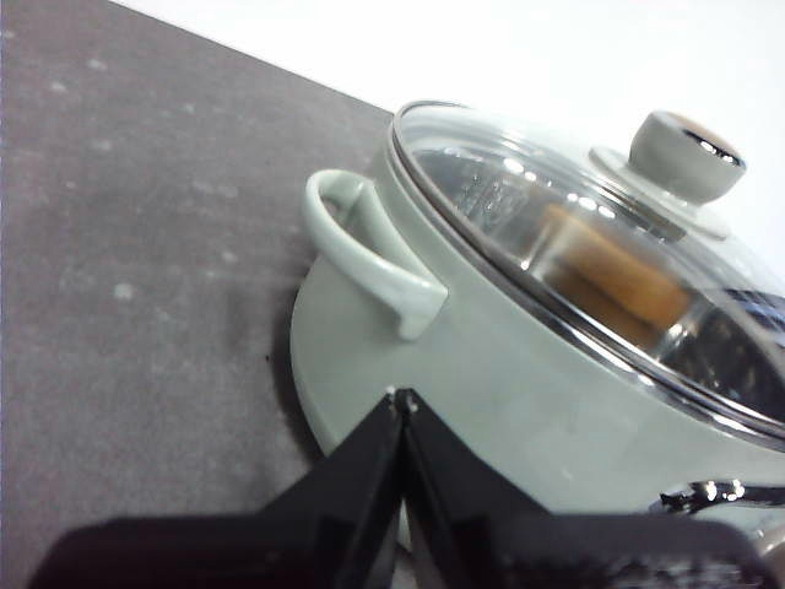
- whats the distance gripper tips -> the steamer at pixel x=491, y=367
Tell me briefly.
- 5.9cm away.
